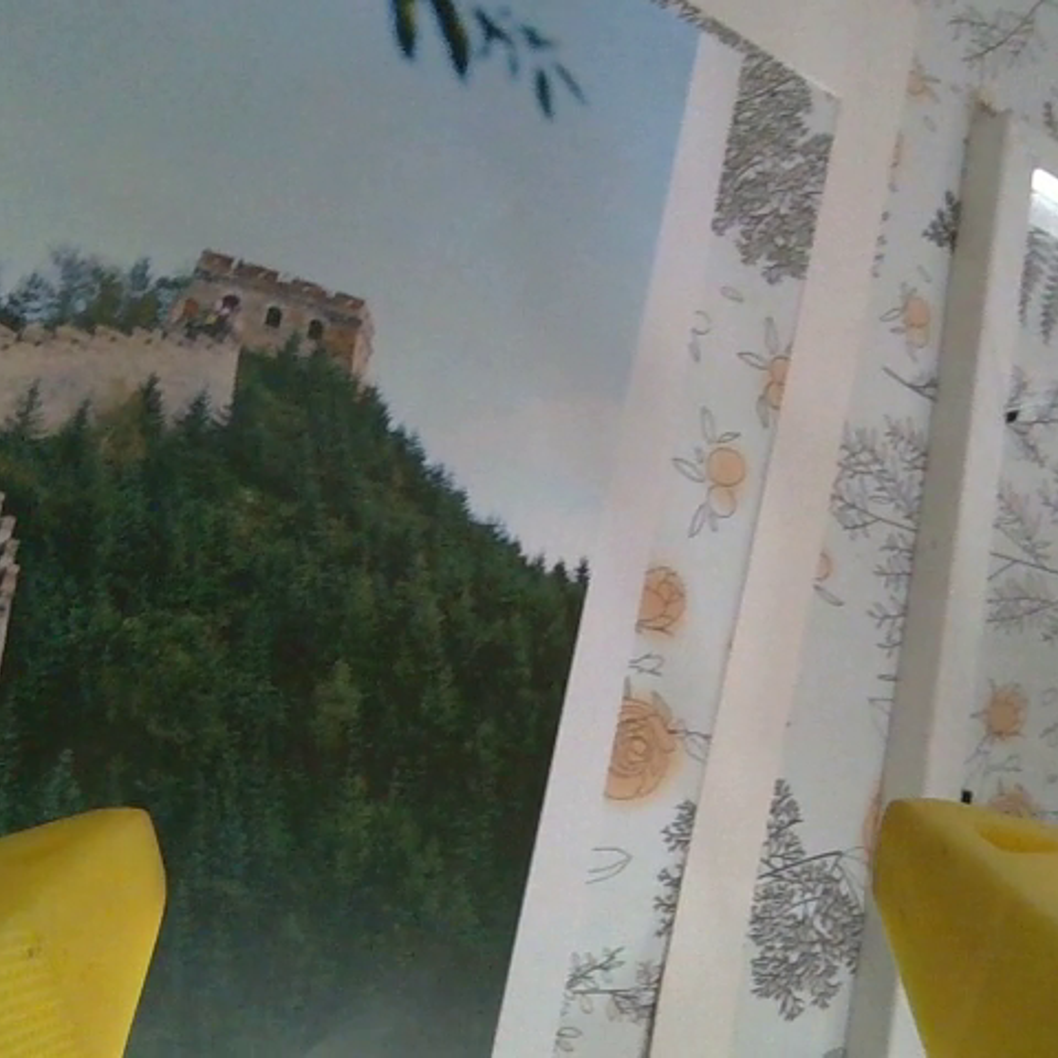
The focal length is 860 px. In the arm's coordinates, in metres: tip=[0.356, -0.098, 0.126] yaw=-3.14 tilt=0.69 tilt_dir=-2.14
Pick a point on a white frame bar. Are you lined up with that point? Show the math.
White frame bar: pixel (937, 684)
Going straight down, the gripper lands at: (316, 737)
Error right in the image ≈ 0.195 m
Error up in the image ≈ 0.005 m
Image right, in the arm's axes = (cos(yaw), sin(yaw)) = (cos(-3.14), sin(-3.14)) = (-1.000, -0.002)
Image up, in the arm's axes = (-sin(yaw), cos(yaw)) = (0.002, -1.000)
Move = error right × image right + error up × image up = 0.195 × (-1.000, -0.002) + 0.005 × (0.002, -1.000) = (-0.195, -0.005) m
New position = tip + move = (0.356, -0.098) + (-0.195, -0.005) = (0.161, -0.103) m
Distance to move = √((-0.195)² + (-0.005)²) = 0.195 m
Lined up (within 0.02 m)? 0.195 ≥ 0.02, so no
